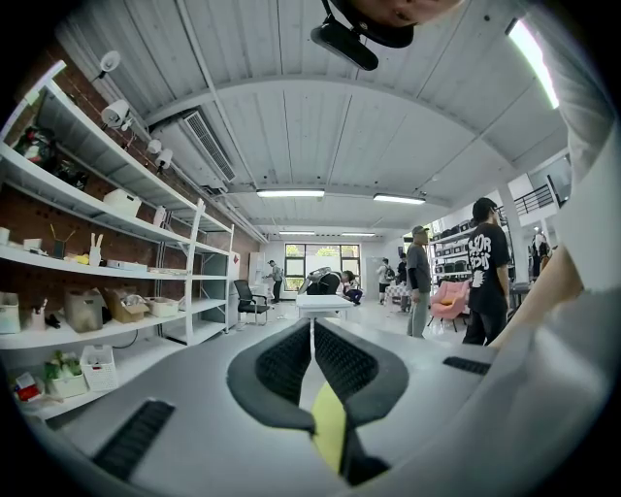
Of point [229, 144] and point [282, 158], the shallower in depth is point [229, 144].
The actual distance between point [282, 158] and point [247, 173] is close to 74 centimetres.
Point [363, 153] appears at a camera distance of 191 centimetres.
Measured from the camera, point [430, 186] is 244 centimetres away.
